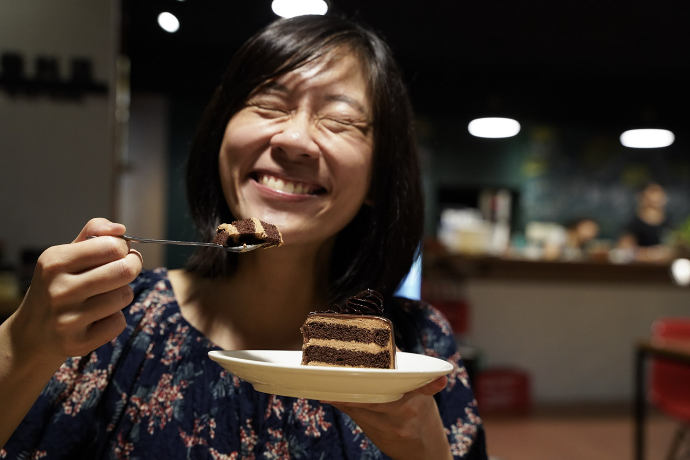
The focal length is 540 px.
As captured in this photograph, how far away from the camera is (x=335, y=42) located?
150cm

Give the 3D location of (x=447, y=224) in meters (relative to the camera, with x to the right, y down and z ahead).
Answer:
(1.50, -0.08, 7.97)

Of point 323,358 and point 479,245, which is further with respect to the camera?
point 479,245

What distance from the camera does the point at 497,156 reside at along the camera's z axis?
1088 cm

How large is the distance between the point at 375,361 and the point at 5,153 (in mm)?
2010

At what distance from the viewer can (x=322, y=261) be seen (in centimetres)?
162

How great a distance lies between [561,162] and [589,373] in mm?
5478

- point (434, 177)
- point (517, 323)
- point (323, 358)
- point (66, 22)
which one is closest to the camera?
point (323, 358)

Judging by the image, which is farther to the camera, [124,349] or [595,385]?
[595,385]

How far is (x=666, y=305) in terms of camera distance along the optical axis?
276 inches

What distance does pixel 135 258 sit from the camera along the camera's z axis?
99 centimetres

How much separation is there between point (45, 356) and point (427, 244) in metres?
5.68

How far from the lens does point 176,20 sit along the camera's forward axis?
2396 mm

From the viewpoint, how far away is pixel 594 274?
22.5 feet

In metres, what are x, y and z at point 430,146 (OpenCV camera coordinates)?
(1.64, -1.61, 10.45)

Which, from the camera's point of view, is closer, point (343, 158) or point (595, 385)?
point (343, 158)

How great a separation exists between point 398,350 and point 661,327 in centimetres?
339

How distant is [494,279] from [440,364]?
5.85 m

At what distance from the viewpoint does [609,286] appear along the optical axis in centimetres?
691

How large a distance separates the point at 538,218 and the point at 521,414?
18.6 feet

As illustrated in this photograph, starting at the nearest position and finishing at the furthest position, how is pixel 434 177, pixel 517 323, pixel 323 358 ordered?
pixel 323 358, pixel 517 323, pixel 434 177

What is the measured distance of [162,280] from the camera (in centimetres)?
162

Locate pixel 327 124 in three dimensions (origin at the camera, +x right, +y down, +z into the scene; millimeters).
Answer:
(-45, -269, 1386)
